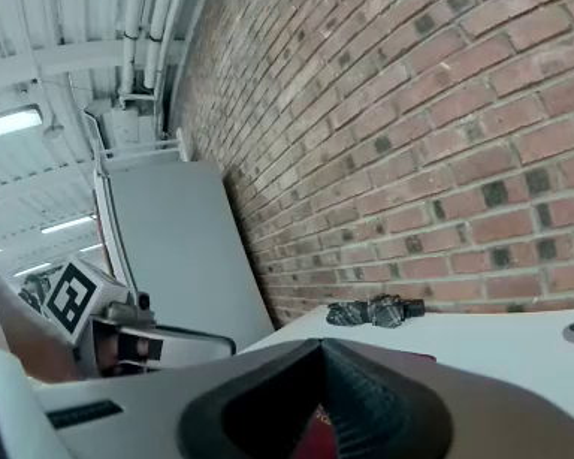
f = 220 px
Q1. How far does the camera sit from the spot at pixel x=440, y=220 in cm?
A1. Approximately 39.1cm

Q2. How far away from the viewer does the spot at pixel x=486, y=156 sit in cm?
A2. Approximately 28.9cm

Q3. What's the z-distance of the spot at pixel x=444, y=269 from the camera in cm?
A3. Approximately 40.4cm

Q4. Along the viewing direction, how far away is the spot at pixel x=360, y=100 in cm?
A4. Approximately 46.6cm

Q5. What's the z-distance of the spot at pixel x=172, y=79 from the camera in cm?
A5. Approximately 186.4cm

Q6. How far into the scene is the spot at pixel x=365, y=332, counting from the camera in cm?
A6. Approximately 49.4cm

